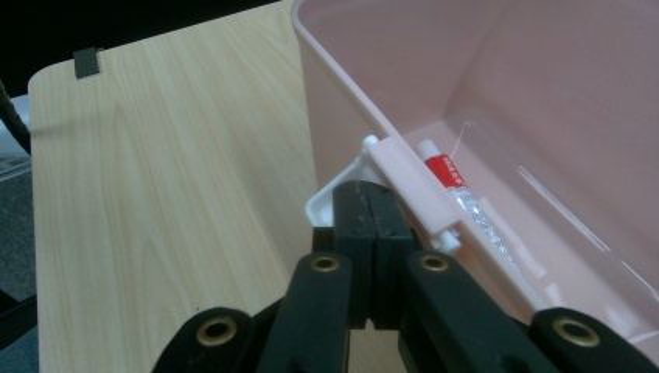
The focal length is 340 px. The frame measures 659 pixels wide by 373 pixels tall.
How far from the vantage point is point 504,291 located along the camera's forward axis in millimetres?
68

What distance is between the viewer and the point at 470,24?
0.215 metres

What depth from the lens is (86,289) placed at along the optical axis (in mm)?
205

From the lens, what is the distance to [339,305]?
57 mm

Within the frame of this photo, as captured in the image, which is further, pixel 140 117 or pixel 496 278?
pixel 140 117

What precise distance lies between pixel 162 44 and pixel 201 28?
0.143 feet

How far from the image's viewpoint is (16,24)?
515 mm

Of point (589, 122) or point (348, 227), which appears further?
point (589, 122)

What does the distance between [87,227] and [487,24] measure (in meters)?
0.300

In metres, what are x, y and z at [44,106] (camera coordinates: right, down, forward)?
(-0.251, -0.071, 0.296)

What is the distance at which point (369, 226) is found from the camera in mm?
77

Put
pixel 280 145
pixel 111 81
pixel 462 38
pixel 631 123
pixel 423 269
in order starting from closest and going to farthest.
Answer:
pixel 423 269 → pixel 631 123 → pixel 462 38 → pixel 280 145 → pixel 111 81

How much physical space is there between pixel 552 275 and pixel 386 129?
18.4 cm

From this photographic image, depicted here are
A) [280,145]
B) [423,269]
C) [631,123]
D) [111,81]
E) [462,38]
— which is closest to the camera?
[423,269]

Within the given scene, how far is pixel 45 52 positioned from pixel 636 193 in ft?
2.511

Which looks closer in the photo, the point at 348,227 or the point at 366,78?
the point at 348,227

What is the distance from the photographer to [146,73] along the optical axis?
12.48 inches

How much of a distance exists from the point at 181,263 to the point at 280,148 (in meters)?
0.109

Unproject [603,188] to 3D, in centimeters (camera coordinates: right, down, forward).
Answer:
(17.2, 0.1, 20.9)

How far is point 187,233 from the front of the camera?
0.739 feet

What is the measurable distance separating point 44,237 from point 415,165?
0.257 metres

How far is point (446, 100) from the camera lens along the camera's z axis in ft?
0.873

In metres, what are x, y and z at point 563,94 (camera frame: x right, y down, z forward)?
(0.146, -0.057, 0.208)
